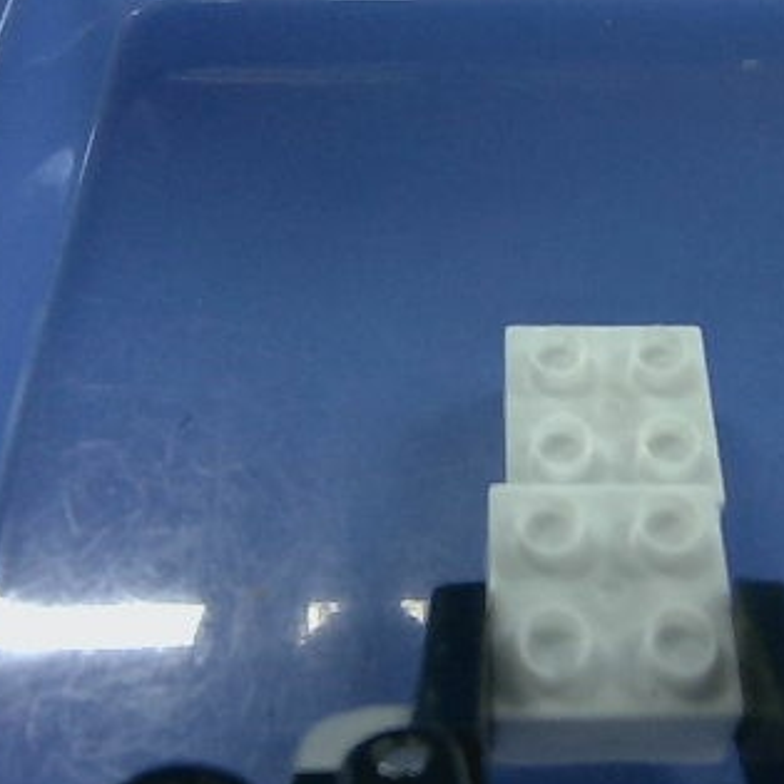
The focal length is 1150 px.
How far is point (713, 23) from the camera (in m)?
0.27
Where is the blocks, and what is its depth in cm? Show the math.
Pixel: (608, 439)
Endpoints: (506, 413), (713, 413)
Apparent size = 713 − 506 = 207 px
True size ≈ 3.2 cm
Depth = focal length × true size ÷ apparent size = 1150 × 3.2 ÷ 207 = 17.8 cm
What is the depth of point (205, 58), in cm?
25.8
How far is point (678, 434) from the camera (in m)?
0.17
